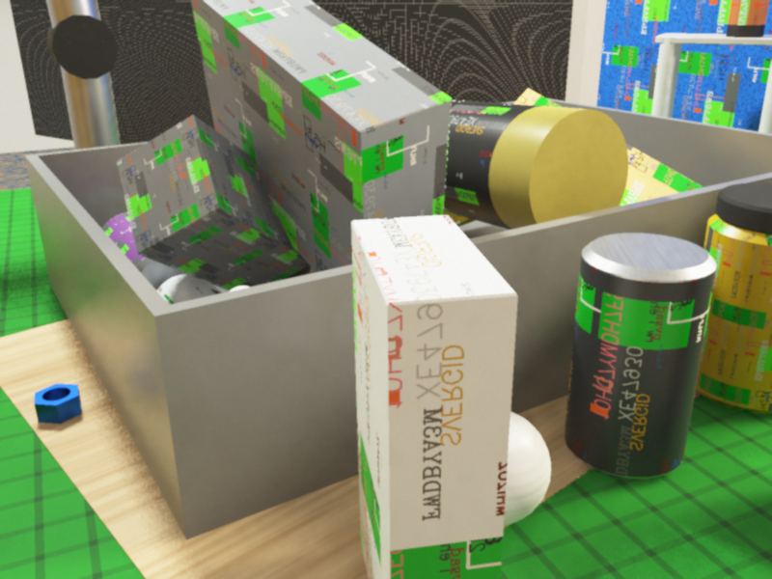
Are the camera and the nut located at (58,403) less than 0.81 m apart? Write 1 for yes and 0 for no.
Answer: 1
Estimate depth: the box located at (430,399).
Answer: 0.230 m.
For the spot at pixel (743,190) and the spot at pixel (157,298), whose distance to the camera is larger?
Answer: The spot at pixel (743,190).
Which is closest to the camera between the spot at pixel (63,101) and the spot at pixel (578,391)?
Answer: The spot at pixel (578,391).
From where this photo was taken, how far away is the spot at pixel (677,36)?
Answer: 0.963 m.
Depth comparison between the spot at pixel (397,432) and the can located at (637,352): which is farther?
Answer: The can located at (637,352).
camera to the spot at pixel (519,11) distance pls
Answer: 2.852 m.
